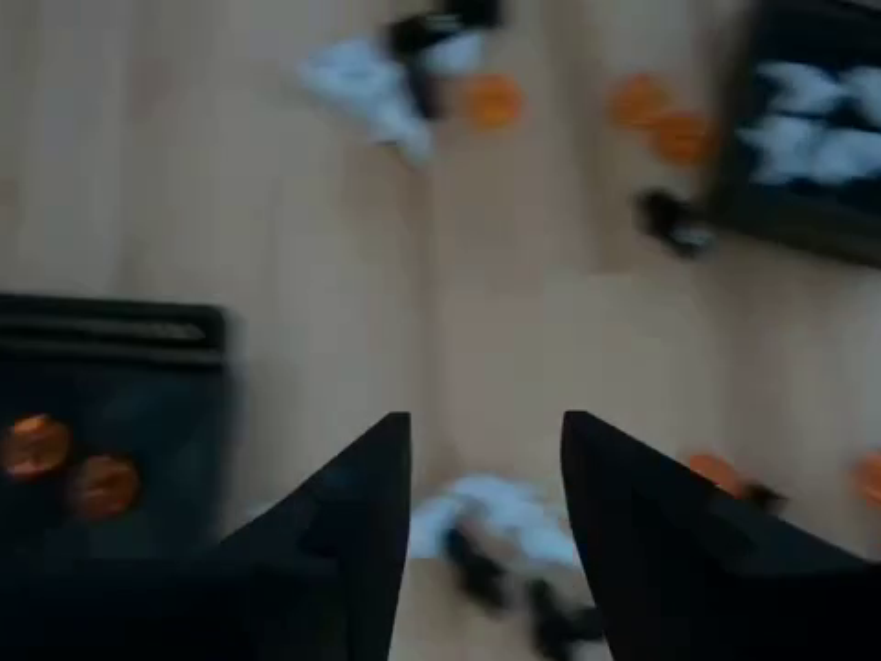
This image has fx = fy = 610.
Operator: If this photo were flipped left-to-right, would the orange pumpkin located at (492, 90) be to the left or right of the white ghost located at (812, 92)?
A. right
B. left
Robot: A
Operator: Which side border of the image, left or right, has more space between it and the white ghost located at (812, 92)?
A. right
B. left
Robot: B
